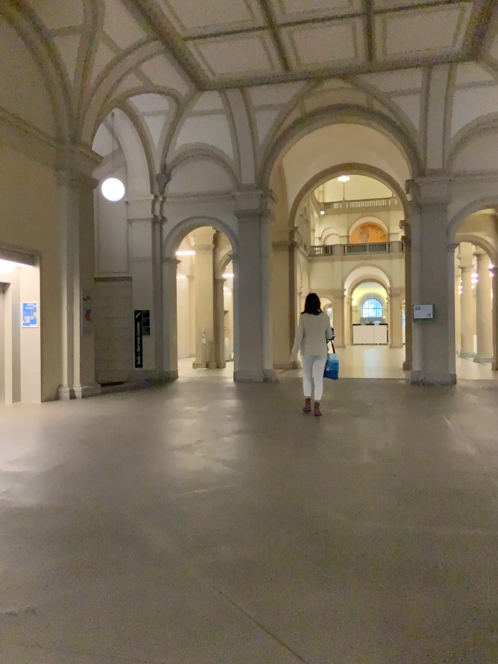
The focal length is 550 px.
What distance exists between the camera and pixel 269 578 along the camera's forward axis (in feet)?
8.53

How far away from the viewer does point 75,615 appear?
2.30 m

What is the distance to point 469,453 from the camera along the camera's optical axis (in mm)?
4930

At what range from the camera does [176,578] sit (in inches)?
103

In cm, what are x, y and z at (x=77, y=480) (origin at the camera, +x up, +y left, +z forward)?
(-117, 135, 432)

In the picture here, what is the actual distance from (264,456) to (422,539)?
2091 mm

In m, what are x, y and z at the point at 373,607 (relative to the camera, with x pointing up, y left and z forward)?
(-1.17, -0.52, 2.33)

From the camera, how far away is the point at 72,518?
11.3 ft

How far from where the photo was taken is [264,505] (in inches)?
144

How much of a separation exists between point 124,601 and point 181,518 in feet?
3.42

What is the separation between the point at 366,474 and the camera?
4.37 m

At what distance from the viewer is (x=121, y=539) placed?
3102mm

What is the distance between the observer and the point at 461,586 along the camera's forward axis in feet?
8.25

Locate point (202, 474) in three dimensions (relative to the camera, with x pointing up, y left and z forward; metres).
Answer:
(-1.16, 0.38, 4.43)
